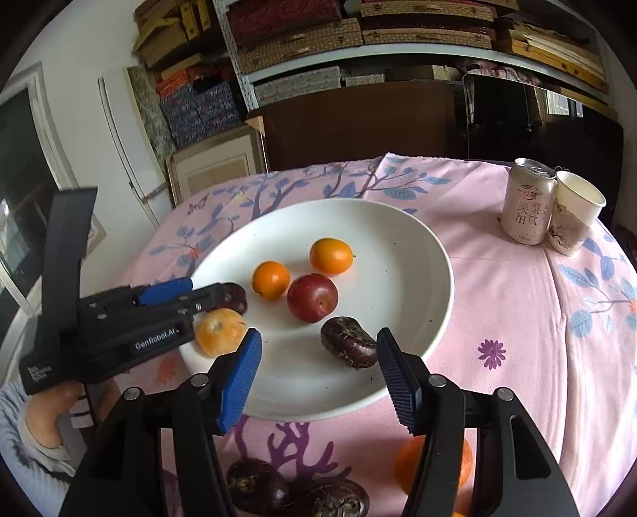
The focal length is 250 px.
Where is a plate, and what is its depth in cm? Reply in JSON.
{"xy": [397, 284], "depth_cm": 21.8}
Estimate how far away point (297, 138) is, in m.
0.955
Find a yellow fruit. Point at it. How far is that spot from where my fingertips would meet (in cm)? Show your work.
Where the fingertips would meet: at (322, 338), depth ≈ 12.9 cm
Yellow fruit: at (330, 255), depth ≈ 22.3 cm
Forward = object depth − fingertip depth = 22.3 − 12.9 = 9.4 cm
Right of the fingertips ≈ 0.8 cm
Down from the fingertips ≈ -5.0 cm
Straight-line distance = √(forward² + right² + down²) = √(9.4² + 0.8² + (-5.0)²) = 10.7 cm
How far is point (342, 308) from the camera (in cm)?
21.8
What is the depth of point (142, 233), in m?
1.095
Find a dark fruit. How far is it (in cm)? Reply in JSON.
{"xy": [343, 336], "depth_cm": 15.6}
